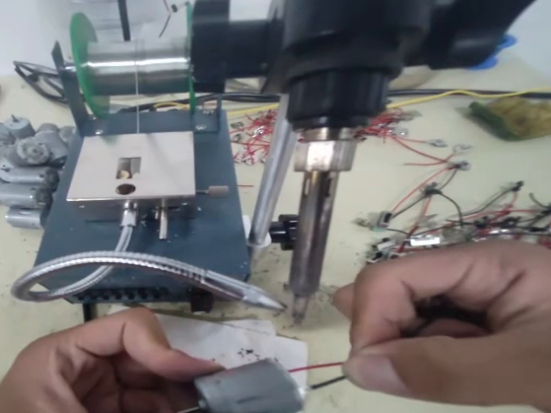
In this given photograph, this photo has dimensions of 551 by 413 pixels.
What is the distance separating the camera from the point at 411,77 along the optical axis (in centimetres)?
42.8

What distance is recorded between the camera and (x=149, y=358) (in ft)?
0.331

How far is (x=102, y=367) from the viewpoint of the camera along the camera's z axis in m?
0.103

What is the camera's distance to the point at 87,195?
0.474 feet

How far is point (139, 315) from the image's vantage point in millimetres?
113

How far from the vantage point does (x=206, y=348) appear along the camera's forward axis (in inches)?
6.78

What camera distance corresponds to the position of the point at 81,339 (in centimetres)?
10.0

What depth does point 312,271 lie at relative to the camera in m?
0.092

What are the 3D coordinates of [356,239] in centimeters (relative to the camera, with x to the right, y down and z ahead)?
(5.8, 3.4, 26.9)

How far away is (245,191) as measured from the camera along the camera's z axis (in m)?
0.289

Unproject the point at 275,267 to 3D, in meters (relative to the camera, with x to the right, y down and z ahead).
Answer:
(0.001, 0.058, 0.237)
